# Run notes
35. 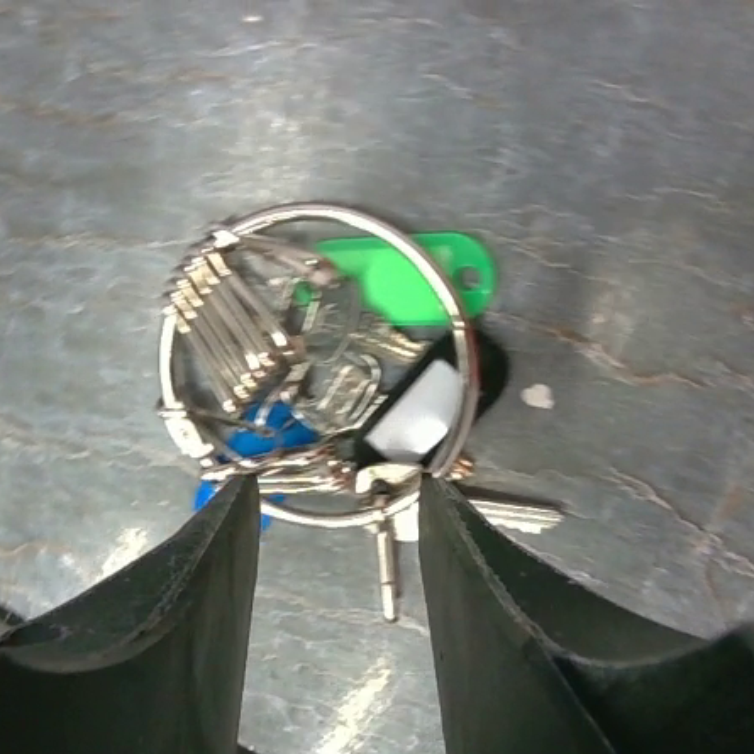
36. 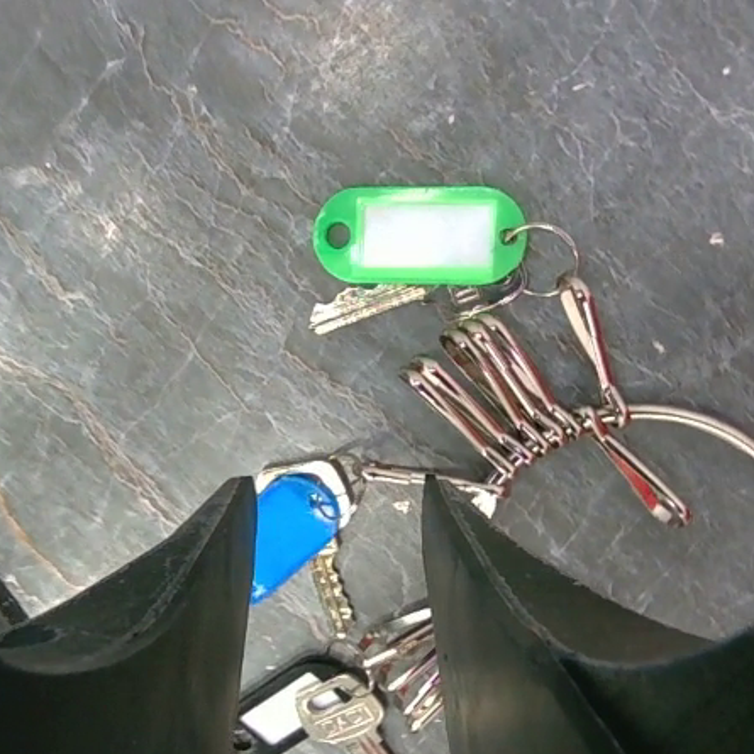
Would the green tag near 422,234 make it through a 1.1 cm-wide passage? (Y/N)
N
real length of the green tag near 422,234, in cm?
Estimated 4.9 cm.
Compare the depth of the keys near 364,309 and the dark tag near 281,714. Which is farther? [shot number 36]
That's the dark tag.
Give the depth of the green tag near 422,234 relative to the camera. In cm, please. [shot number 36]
The depth is 16.5 cm.
